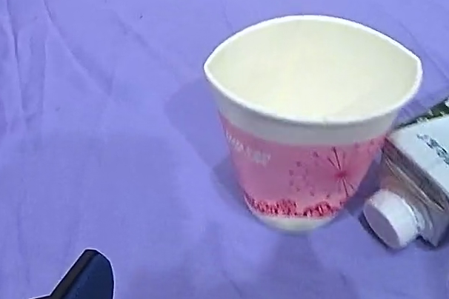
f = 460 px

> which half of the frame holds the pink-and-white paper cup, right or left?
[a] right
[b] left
a
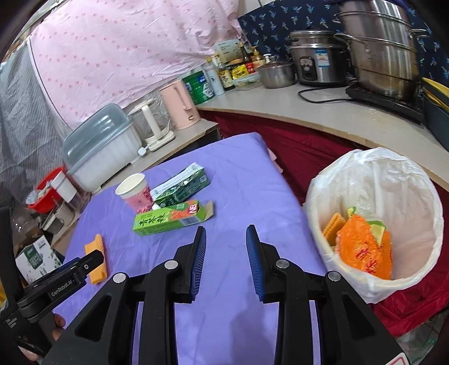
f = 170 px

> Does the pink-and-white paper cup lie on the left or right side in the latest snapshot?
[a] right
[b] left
b
